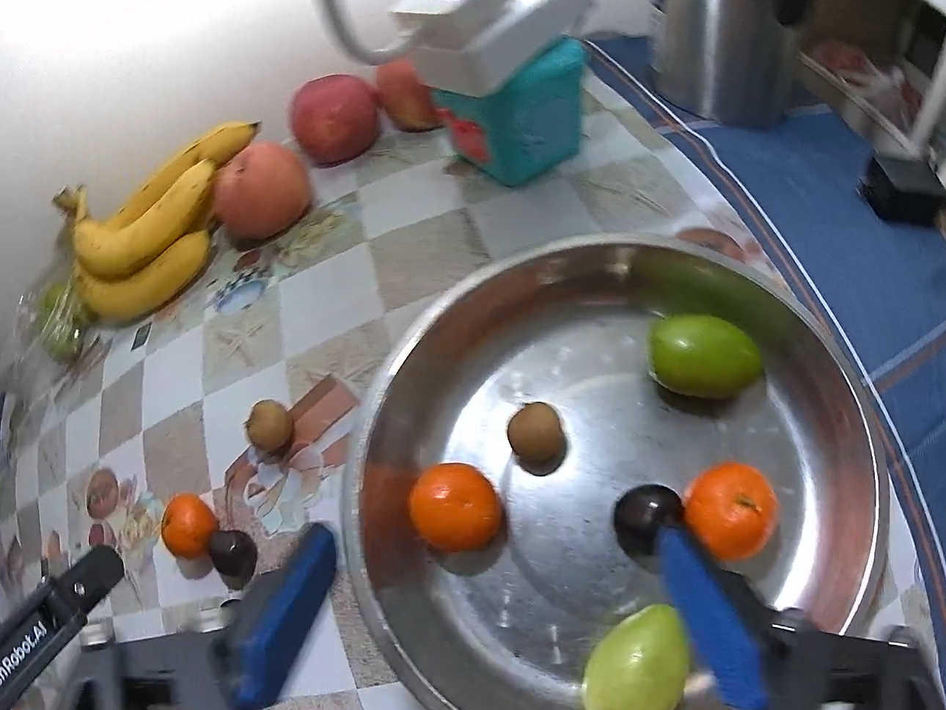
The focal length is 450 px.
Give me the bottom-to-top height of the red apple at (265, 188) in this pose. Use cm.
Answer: 5.6 centimeters
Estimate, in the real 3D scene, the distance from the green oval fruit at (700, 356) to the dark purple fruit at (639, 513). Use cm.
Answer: 6.9 centimeters
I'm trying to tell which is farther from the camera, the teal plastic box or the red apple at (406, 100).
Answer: the red apple
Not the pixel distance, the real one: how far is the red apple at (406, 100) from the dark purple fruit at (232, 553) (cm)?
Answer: 31.3 centimeters
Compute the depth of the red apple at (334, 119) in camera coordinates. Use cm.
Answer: 26.2 centimeters
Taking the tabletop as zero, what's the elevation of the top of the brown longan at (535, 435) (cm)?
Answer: 2.1 centimeters
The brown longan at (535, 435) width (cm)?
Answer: 2.3 centimeters
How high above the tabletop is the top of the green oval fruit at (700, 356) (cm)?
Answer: 3.2 centimeters
